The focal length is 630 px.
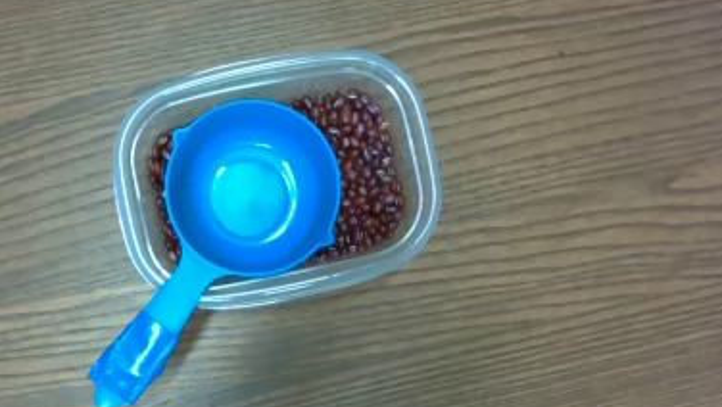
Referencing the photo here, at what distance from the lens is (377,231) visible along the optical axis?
12.97 inches

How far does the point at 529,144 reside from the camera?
0.414m

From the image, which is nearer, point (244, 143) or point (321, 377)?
point (244, 143)

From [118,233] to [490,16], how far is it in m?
0.270

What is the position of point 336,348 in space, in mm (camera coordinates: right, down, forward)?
(-15, 89, 379)

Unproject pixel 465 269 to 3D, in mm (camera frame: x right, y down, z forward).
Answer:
(63, 42, 398)

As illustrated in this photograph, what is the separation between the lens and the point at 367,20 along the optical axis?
0.405 metres

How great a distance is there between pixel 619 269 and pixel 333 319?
184mm

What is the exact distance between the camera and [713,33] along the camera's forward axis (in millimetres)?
444

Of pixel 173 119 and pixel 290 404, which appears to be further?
pixel 290 404

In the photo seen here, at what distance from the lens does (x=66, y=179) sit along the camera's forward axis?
0.361 metres

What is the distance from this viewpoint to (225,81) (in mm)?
310

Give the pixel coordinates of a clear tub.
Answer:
(423, 183)

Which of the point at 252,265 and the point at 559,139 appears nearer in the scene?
the point at 252,265

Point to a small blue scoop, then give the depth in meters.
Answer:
(244, 192), 0.330 meters

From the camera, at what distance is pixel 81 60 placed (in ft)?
1.215

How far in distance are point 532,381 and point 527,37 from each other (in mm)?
216

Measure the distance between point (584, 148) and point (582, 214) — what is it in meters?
0.041

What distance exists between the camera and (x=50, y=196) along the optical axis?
358 mm
